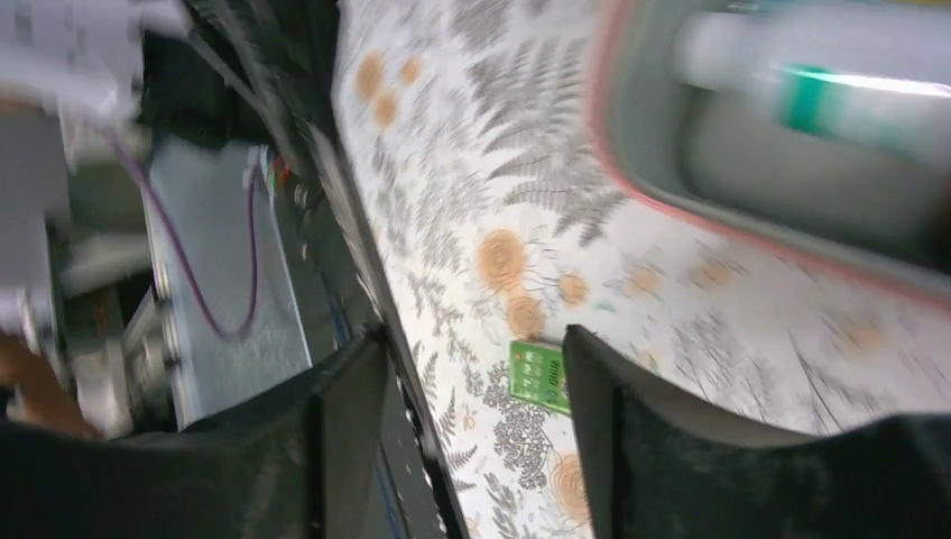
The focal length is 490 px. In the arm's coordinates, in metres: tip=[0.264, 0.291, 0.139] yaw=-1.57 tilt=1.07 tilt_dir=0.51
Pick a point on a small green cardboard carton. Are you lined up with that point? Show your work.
Small green cardboard carton: at (536, 364)
Going straight down, the gripper lands at: (657, 308)
Error right in the image ≈ -0.065 m
Error up in the image ≈ -0.034 m
Image right, in the arm's axes = (cos(yaw), sin(yaw)) = (cos(-1.57), sin(-1.57)) = (0.001, -1.000)
Image up, in the arm's axes = (-sin(yaw), cos(yaw)) = (1.000, 0.001)
Move = error right · image right + error up · image up = -0.065 · (0.001, -1.000) + (-0.034) · (1.000, 0.001) = (-0.034, 0.065) m
New position = tip + move = (0.264, 0.291) + (-0.034, 0.065) = (0.230, 0.356) m
Distance to move = √((-0.034)² + 0.065²) = 0.073 m
Lined up (within 0.02 m)? 0.073 ≥ 0.02, so no
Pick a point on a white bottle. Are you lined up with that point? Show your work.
White bottle: at (837, 66)
Going straight down, the gripper lands at: (657, 308)
Error right in the image ≈ 0.081 m
Error up in the image ≈ 0.086 m
Image right, in the arm's axes = (cos(yaw), sin(yaw)) = (cos(-1.57), sin(-1.57)) = (0.001, -1.000)
Image up, in the arm's axes = (-sin(yaw), cos(yaw)) = (1.000, 0.001)
Move = error right · image right + error up · image up = 0.081 · (0.001, -1.000) + 0.086 · (1.000, 0.001) = (0.086, -0.081) m
New position = tip + move = (0.264, 0.291) + (0.086, -0.081) = (0.350, 0.210) m
Distance to move = √(0.086² + (-0.081)²) = 0.118 m
Lined up (within 0.02 m)? 0.118 ≥ 0.02, so no
